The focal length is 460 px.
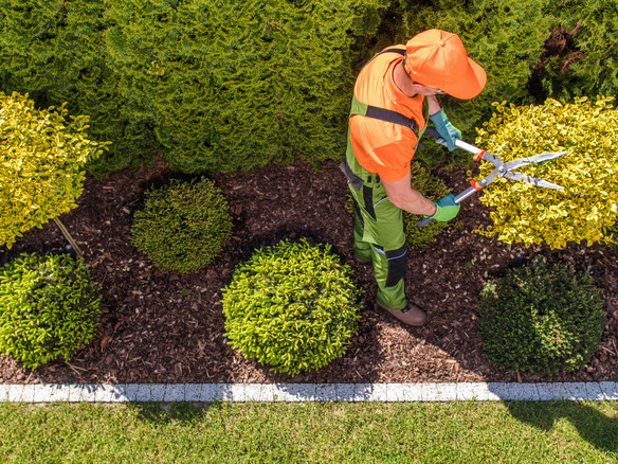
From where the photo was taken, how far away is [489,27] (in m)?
4.30

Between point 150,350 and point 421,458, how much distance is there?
10.7ft

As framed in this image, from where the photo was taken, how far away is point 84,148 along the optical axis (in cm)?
428

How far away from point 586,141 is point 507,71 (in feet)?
3.36

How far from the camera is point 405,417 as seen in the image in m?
5.14

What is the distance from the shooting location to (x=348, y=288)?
4.98m

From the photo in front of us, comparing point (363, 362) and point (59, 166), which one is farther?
point (363, 362)

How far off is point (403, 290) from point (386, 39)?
2.69 metres

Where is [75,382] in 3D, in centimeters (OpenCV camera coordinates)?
(-268, 173, 515)

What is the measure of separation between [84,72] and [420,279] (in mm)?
4365

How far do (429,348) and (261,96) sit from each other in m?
3.43

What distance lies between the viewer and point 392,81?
3.61 metres

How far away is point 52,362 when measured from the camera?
520 cm

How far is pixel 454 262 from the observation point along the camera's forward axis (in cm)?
568

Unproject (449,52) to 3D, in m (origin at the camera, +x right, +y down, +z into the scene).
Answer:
(0.98, -1.25, 3.24)

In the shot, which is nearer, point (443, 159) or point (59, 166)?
point (59, 166)

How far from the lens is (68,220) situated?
18.1 ft

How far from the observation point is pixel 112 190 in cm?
559

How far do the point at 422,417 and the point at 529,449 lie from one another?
3.81 ft

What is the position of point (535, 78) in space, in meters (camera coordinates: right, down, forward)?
(2.47, -1.67, 5.09)

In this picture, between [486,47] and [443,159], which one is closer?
[486,47]
